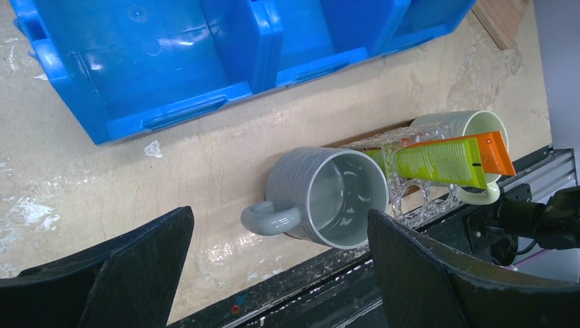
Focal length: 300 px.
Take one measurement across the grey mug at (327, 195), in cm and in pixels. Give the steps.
Real size ≈ 12.2 cm
Opposite edges: (267, 185), (386, 206)
Size in the image = √((386 - 267)² + (206 - 185)²) = 121 px
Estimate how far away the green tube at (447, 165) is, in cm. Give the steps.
Real size ≈ 7.5 cm
Opposite edges: (397, 169), (480, 163)
Size in the image = √((480 - 397)² + (169 - 163)²) = 83 px
Depth = focal length × real size / size in the image = 300 × 7.5 / 83 = 27.1 cm
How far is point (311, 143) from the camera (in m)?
0.377
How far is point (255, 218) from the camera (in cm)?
25.1
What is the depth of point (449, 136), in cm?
34.4
